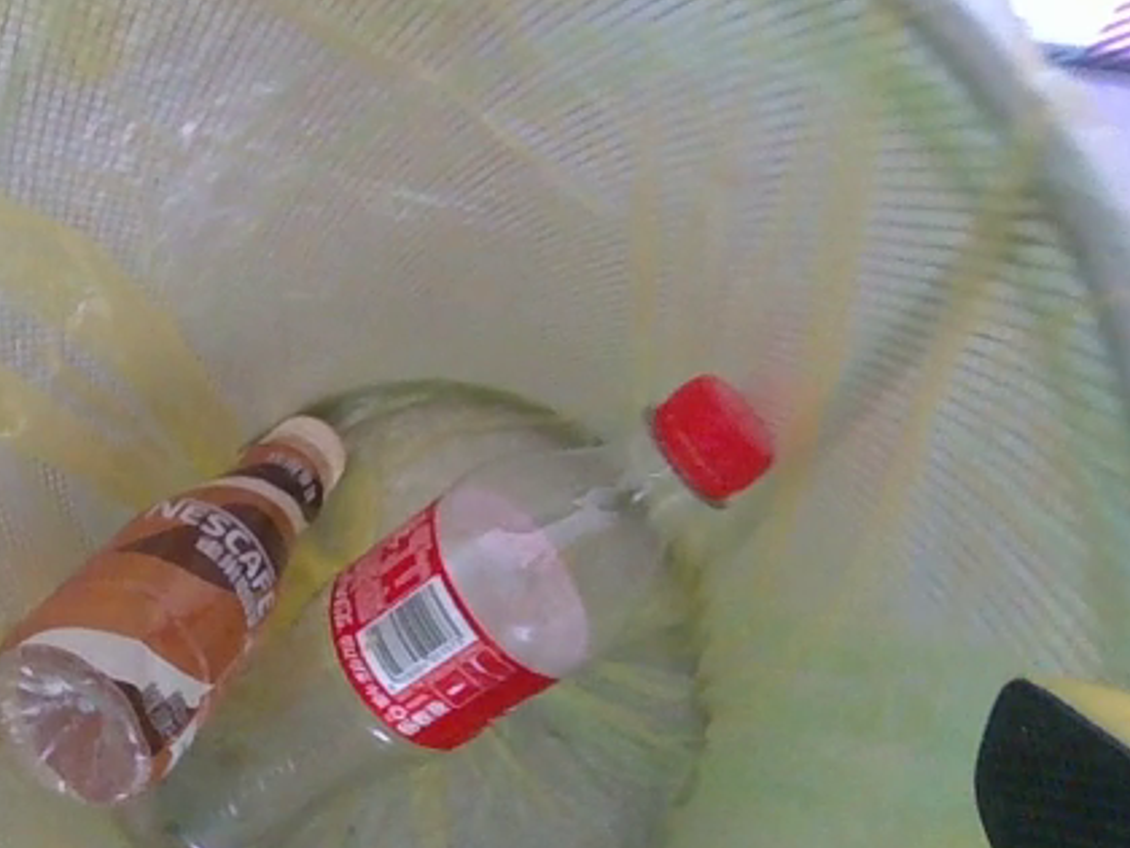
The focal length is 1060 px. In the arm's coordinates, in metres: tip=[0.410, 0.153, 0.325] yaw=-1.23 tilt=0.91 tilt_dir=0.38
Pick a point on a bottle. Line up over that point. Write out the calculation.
Bottle: at (103, 682)
Spot straight below the gripper: (507, 820)
Gap right in the picture ≈ -0.105 m
Gap up in the picture ≈ 0.033 m
Picture right, in the arm's axes = (cos(yaw), sin(yaw)) = (cos(-1.23), sin(-1.23)) = (0.334, -0.942)
Picture up, in the arm's axes = (-sin(yaw), cos(yaw)) = (0.942, 0.334)
Move = gap right × picture right + gap up × picture up = -0.105 × (0.334, -0.942) + 0.033 × (0.942, 0.334) = (-0.004, 0.110) m
New position = tip + move = (0.410, 0.153) + (-0.004, 0.110) = (0.406, 0.263) m
Distance to move = √((-0.004)² + 0.110²) = 0.110 m
Already lined up (within 0.02 m)? 0.110 ≥ 0.02, so no
